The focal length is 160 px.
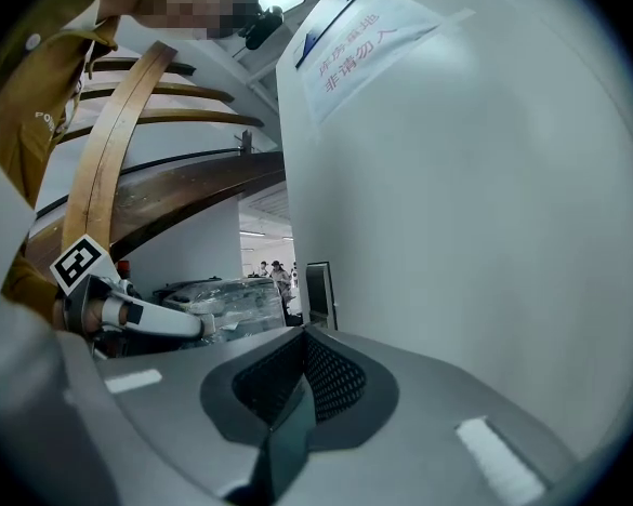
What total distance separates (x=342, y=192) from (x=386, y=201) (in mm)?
84

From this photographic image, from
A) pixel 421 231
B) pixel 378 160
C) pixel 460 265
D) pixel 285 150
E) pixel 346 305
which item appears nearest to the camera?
pixel 460 265

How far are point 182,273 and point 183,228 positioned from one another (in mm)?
548

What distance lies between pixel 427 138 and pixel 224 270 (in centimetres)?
254.3

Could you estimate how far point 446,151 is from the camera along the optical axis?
0.131m

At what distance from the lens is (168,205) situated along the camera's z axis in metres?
0.544

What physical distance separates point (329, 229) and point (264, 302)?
839 mm

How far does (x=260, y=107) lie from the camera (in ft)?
2.983

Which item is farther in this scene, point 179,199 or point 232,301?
point 232,301

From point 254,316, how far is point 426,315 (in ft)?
2.956

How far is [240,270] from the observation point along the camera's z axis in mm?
2472

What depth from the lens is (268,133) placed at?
1185mm

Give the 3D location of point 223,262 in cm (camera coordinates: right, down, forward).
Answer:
(-136.1, 13.7, 218.5)

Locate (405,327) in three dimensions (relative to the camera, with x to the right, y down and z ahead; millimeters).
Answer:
(115, 95, 188)

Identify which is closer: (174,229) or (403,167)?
(403,167)

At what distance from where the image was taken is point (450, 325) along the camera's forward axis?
143 millimetres

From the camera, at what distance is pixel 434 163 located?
5.70 inches

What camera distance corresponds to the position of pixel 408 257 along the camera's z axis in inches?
7.21

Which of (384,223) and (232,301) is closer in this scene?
(384,223)

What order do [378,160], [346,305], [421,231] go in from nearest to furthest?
[421,231] → [378,160] → [346,305]

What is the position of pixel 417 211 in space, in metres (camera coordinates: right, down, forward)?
(0.116, -0.048, 0.170)

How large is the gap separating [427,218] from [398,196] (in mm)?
46

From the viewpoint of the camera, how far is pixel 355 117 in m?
0.215
